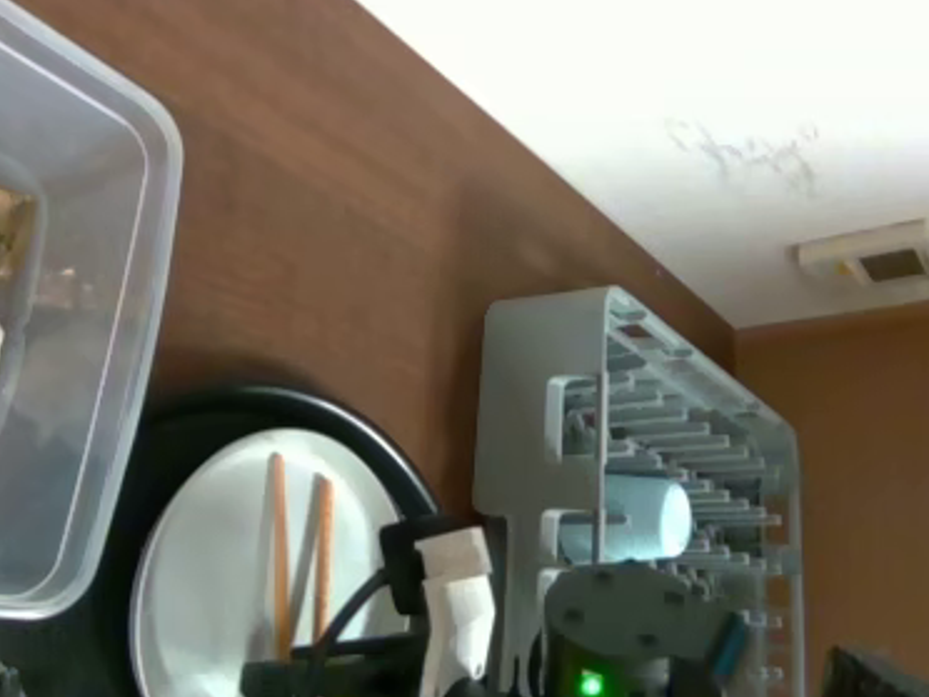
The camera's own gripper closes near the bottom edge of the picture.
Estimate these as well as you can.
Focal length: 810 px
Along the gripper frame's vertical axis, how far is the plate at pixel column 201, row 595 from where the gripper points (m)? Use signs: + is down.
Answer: 0.194
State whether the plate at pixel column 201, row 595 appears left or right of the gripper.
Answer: left
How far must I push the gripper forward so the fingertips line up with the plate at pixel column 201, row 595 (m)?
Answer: 0.255
